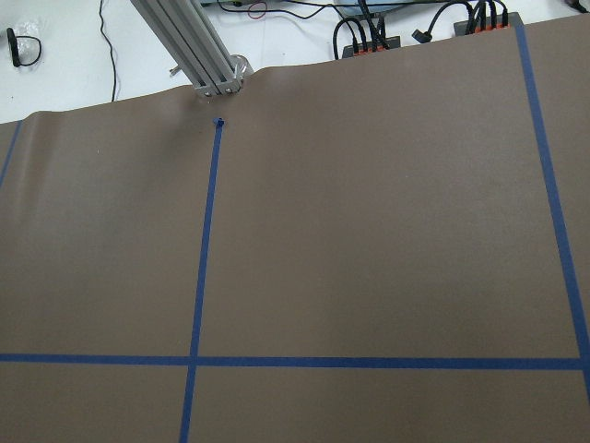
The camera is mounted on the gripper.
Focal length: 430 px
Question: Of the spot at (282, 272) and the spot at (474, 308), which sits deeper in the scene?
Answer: the spot at (282, 272)

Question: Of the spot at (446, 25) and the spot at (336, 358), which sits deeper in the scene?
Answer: the spot at (446, 25)

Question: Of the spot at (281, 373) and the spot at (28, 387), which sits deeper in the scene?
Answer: the spot at (28, 387)

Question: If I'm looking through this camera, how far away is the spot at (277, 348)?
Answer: 46.4 cm

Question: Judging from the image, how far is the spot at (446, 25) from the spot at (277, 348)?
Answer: 55.6 cm

